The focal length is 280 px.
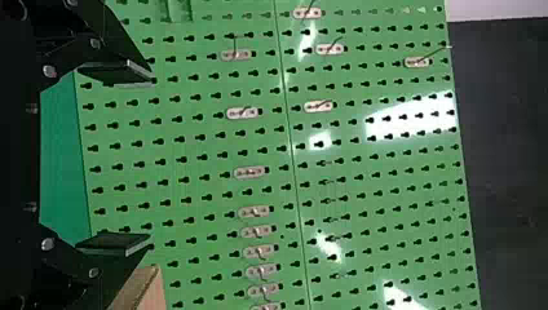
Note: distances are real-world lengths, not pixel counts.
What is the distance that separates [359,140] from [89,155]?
0.672 meters

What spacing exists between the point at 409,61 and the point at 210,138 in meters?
0.584

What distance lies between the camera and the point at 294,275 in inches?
29.02

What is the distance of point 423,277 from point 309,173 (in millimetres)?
455

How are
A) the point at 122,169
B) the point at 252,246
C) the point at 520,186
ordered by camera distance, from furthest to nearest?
the point at 520,186 → the point at 252,246 → the point at 122,169

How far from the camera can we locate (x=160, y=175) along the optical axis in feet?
2.206

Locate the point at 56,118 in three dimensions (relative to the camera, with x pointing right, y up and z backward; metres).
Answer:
(-0.488, 0.087, -0.621)

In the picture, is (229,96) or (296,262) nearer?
(229,96)

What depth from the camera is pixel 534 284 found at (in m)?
1.657

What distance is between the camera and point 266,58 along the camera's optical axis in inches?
28.08

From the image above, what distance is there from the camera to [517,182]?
1.651 meters

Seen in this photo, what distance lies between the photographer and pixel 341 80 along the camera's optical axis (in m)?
0.743

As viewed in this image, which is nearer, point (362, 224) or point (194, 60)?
point (194, 60)

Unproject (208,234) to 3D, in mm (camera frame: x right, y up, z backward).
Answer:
(-163, -196, -703)

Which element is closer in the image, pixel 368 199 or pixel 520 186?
pixel 368 199

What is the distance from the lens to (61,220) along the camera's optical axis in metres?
0.608

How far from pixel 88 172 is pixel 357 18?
0.785 m

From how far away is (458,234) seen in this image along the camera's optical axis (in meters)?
0.799

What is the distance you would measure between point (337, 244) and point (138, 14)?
77.0 centimetres

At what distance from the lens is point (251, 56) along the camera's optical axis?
0.710 m

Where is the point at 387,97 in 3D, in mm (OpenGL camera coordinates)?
(312, 163, -763)

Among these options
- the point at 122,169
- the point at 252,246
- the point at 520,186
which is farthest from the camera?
the point at 520,186

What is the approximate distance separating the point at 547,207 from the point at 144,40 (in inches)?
90.21
